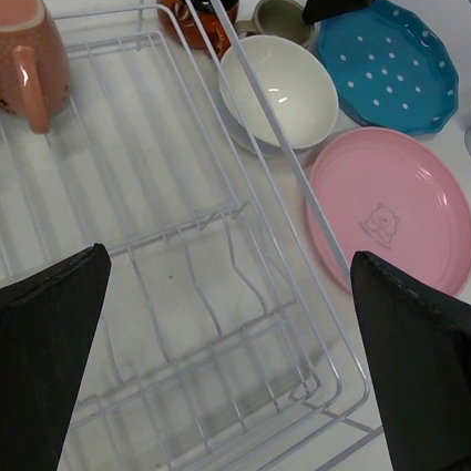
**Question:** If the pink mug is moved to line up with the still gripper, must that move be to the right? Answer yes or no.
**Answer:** Yes

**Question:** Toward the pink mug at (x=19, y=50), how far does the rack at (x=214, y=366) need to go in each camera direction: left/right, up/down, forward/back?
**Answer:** 12.4 centimeters to the left / 23.5 centimeters up / 7.3 centimeters back

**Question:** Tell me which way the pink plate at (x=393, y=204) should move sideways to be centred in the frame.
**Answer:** Left

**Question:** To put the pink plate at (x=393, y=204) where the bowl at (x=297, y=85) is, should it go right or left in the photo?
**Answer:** Left

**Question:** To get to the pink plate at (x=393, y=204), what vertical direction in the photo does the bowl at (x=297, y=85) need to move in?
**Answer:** Down

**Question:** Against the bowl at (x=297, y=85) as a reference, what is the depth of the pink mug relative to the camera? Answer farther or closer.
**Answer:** Closer

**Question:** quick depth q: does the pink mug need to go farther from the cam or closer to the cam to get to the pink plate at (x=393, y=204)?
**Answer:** Farther

